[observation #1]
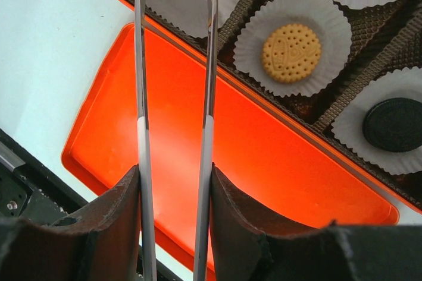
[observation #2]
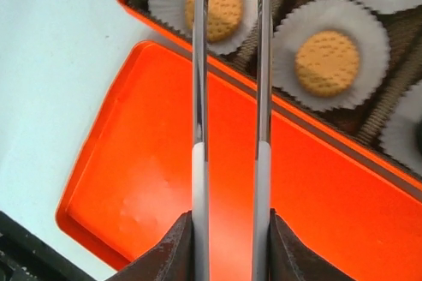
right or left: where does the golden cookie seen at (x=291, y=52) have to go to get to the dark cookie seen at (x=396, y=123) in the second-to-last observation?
right
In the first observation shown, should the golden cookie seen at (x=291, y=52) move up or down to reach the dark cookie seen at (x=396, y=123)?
down
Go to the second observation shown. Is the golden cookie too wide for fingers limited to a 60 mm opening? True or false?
false
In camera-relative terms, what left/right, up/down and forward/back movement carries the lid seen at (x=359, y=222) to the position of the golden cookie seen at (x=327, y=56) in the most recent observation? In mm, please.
left 34 mm, up 130 mm, back 27 mm
